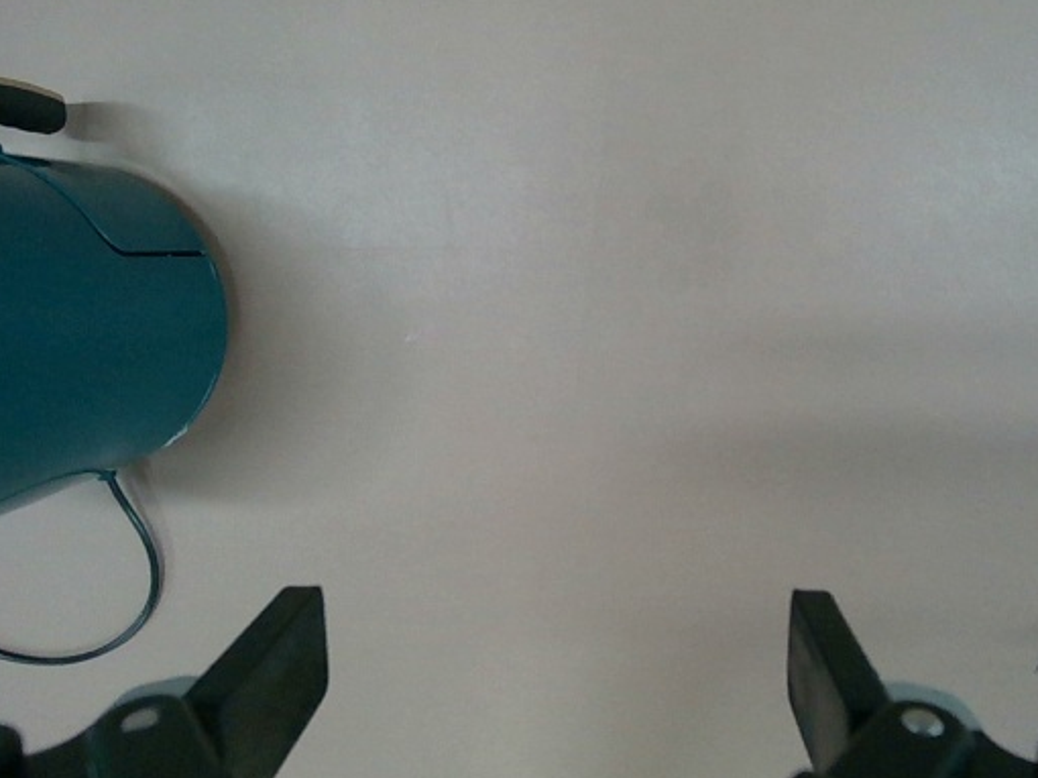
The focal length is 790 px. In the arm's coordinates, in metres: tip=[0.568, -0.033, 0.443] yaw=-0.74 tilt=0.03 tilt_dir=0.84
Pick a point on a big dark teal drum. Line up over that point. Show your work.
Big dark teal drum: pixel (86, 298)
Where the gripper would land: (595, 389)
Offset right in the image ≈ -0.285 m
Offset up in the image ≈ 0.076 m
Image right, in the arm's axes = (cos(yaw), sin(yaw)) = (cos(-0.74), sin(-0.74)) = (0.738, -0.674)
Image up, in the arm's axes = (-sin(yaw), cos(yaw)) = (0.674, 0.738)
Move = offset right × image right + offset up × image up = -0.285 × (0.738, -0.674) + 0.076 × (0.674, 0.738) = (-0.159, 0.248) m
New position = tip + move = (0.568, -0.033) + (-0.159, 0.248) = (0.409, 0.215) m
Distance to move = √((-0.159)² + 0.248²) = 0.295 m
Lined up to begin with (within 0.02 m)? 0.295 ≥ 0.02, so no
